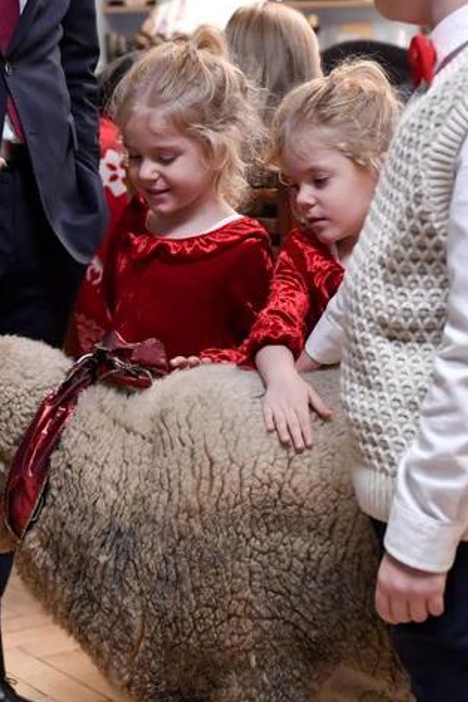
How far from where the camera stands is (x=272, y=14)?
10.2ft

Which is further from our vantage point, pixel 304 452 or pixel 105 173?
pixel 105 173

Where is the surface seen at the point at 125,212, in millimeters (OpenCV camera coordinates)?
(-183, -235, 2645)

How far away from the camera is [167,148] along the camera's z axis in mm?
2456

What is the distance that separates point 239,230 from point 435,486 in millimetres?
988

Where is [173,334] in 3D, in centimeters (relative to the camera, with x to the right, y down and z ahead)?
(-10, -3, 252)

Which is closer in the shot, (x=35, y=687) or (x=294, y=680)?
(x=294, y=680)

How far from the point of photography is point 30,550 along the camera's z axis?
7.22 feet

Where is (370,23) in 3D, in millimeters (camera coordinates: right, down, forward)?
(677, -1628, 7733)

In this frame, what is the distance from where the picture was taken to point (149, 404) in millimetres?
2225

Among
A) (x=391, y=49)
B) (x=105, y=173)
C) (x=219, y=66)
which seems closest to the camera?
(x=219, y=66)

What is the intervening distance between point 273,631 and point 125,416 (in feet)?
1.25

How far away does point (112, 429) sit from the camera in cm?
222

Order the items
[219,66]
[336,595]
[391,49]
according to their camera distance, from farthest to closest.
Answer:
[391,49] > [219,66] > [336,595]

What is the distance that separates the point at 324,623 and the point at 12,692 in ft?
3.83

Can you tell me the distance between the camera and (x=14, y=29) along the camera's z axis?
2.68 meters

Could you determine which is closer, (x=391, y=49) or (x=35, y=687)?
(x=35, y=687)

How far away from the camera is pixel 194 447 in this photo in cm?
213

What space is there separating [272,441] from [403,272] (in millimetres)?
455

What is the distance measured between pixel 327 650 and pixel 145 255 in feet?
2.52

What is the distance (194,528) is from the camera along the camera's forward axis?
6.88 ft

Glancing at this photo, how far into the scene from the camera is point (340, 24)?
7796 mm

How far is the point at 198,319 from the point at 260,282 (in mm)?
117
